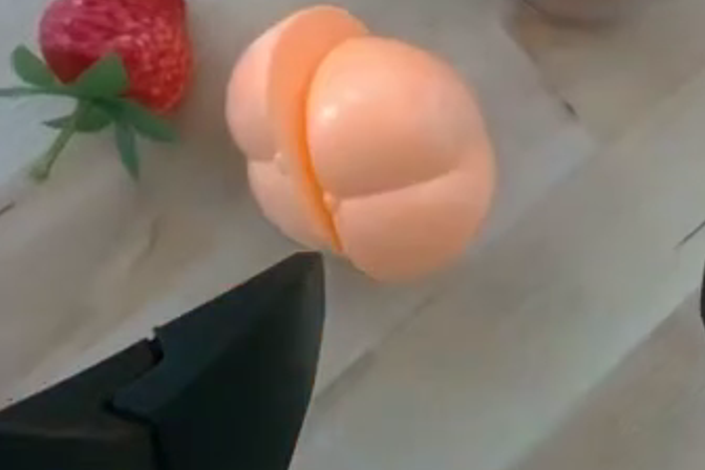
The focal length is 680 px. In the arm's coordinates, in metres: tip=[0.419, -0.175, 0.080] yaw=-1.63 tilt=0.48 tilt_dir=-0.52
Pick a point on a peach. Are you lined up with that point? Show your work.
Peach: at (361, 173)
Where the gripper would land: (462, 266)
Offset right in the picture ≈ -0.023 m
Offset up in the picture ≈ 0.020 m
Picture right, in the arm's axes = (cos(yaw), sin(yaw)) = (cos(-1.63), sin(-1.63)) = (-0.059, -0.998)
Picture up, in the arm's axes = (-sin(yaw), cos(yaw)) = (0.998, -0.059)
Move = offset right × picture right + offset up × picture up = -0.023 × (-0.059, -0.998) + 0.020 × (0.998, -0.059) = (0.021, 0.022) m
New position = tip + move = (0.419, -0.175) + (0.021, 0.022) = (0.440, -0.153) m
Distance to move = √(0.021² + 0.022²) = 0.030 m
Lined up (within 0.02 m)? 0.030 ≥ 0.02, so no
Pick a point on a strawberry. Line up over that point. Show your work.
Strawberry: at (114, 45)
Where the gripper would land: (462, 266)
Offset right in the picture ≈ -0.074 m
Offset up in the picture ≈ 0.047 m
Picture right, in the arm's axes = (cos(yaw), sin(yaw)) = (cos(-1.63), sin(-1.63)) = (-0.059, -0.998)
Picture up, in the arm's axes = (-sin(yaw), cos(yaw)) = (0.998, -0.059)
Move = offset right × picture right + offset up × picture up = -0.074 × (-0.059, -0.998) + 0.047 × (0.998, -0.059) = (0.051, 0.071) m
New position = tip + move = (0.419, -0.175) + (0.051, 0.071) = (0.470, -0.104) m
Distance to move = √(0.051² + 0.071²) = 0.087 m
Already lined up (within 0.02 m)? 0.087 ≥ 0.02, so no
